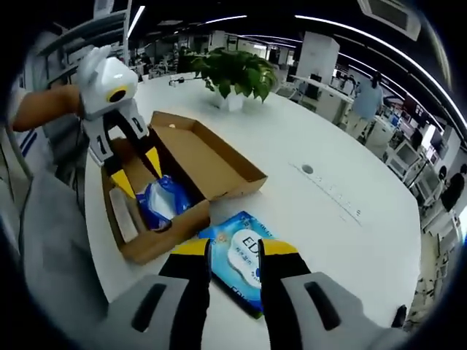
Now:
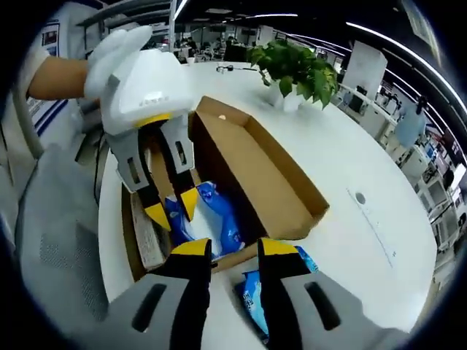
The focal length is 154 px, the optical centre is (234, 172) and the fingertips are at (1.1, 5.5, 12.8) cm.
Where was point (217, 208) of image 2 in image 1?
[171, 190]
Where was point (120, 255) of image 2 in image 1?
[107, 242]
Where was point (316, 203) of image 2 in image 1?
[253, 175]
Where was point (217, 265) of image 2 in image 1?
[173, 224]
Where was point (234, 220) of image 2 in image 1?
[186, 197]
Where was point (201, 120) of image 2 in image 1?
[155, 132]
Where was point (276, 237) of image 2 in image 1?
[212, 198]
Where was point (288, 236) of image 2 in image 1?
[220, 196]
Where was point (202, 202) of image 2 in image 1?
[160, 188]
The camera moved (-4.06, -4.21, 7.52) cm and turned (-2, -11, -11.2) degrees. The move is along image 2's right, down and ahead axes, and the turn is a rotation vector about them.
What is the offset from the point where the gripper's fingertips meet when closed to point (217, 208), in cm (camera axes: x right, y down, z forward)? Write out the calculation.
In image 1: (171, 190)
Lens distortion: small
Corrected for the turn = (171, 190) rotated by (2, 11, 11.2) degrees = (202, 175)
Parallax in y = 175 - 208 = -33 px
Pixels from centre = 175 - 172 = 3 px
Depth = (focal length * move down - pixels from centre * move ahead) / parallax = (154 * (-4.21) - 3 * 7.52) / (-33) = (-648.34 - 22.56) / (-33) = -670.9 / (-33) = 20.3 cm
Right of the camera: about -2.3 cm
Down from the camera: about 4.9 cm
Offset = (right, down, depth) - fingertips = (-2.3, 4.9, 20.3) - (1.1, 5.5, 12.8) = (-3.4, -0.6, 7.5) cm
Between the fingers? no
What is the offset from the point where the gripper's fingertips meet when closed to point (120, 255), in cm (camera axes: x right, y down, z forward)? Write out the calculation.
In image 1: (107, 242)
Lens distortion: too large to triangulate
Estimated depth: about 17.6 cm
Right of the camera: about -19.1 cm
Down from the camera: about 14.0 cm
Offset = (right, down, depth) - fingertips = (-19.1, 14.0, 17.6) - (1.1, 5.5, 12.8) = (-20.2, 8.5, 4.8) cm
Between the fingers? no
